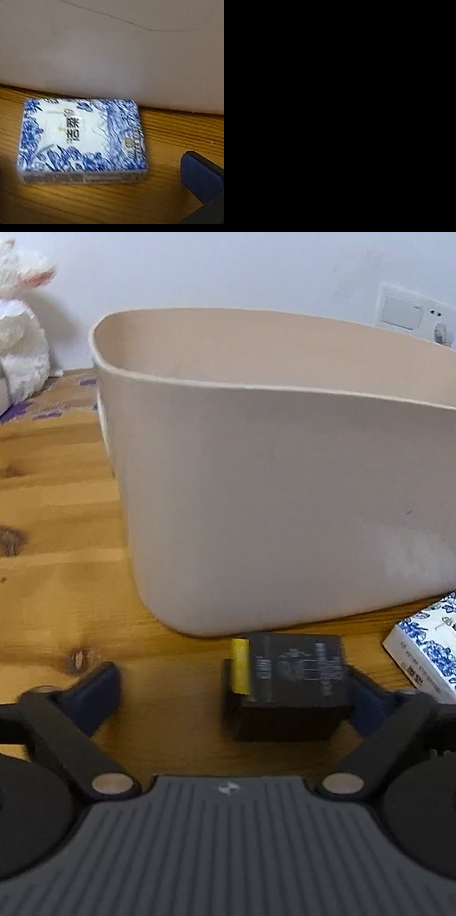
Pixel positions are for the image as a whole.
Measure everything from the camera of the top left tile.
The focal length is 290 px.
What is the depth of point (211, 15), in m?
0.121
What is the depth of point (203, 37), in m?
0.130
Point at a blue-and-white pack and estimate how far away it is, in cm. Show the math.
Location: (82, 142)
Edge pixels: (19, 141), (144, 141)
Apparent size = 144 - 19 = 125 px
Physical size ≈ 6.0 cm
Distance = focal length · physical size / apparent size = 290 · 6.0 / 125 = 13.9 cm
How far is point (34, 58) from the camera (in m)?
0.156
